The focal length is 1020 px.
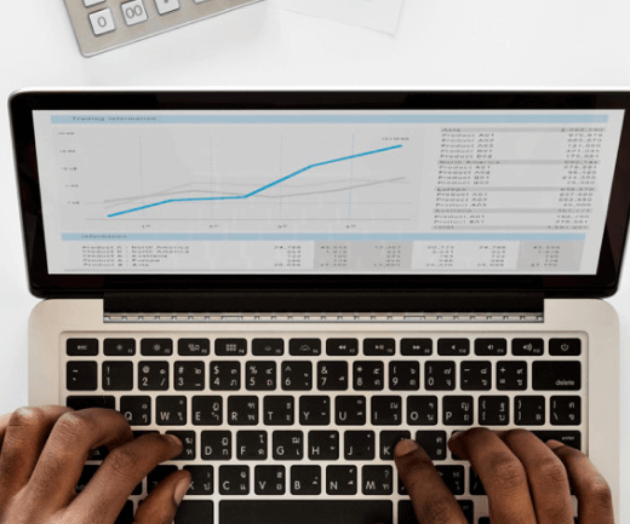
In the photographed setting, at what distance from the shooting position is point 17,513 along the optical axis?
715mm

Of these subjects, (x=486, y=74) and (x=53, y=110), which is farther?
(x=486, y=74)

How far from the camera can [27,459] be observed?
719mm

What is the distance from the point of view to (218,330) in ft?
2.40

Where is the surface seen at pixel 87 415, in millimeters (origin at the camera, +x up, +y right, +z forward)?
(-106, -158, 716)

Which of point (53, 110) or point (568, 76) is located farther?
point (568, 76)

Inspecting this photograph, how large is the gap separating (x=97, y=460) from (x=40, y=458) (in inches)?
1.6

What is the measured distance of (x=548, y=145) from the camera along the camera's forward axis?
671mm

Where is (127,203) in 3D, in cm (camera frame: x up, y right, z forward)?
(4, -13, 69)

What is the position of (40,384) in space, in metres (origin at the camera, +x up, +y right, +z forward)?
(-0.09, -0.20, 0.73)

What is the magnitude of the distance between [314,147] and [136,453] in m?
0.24

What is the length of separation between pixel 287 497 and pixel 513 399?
6.9 inches

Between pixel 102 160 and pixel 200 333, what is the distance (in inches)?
5.8

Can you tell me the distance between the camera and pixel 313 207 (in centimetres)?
70

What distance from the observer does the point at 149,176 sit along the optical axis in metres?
0.68

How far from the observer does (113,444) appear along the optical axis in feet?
2.38

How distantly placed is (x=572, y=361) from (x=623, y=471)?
12cm

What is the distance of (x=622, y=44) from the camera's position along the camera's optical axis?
0.77m

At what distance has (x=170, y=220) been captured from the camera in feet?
2.29

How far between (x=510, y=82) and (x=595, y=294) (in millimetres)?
169
